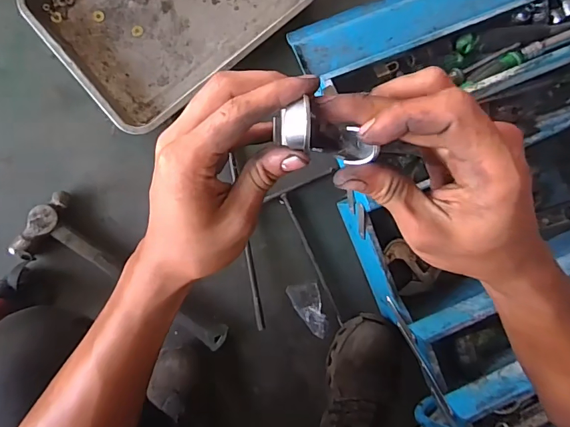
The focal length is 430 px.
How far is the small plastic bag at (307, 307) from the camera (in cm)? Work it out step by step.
Opposite edges: (299, 284), (325, 338)
Real size ~ 9.7 cm
Apparent size = sqrt((325 - 299)**2 + (338 - 284)**2) = 60 px
Depth = focal length * real size / apparent size = 430 * 9.7 / 60 = 69.5 cm
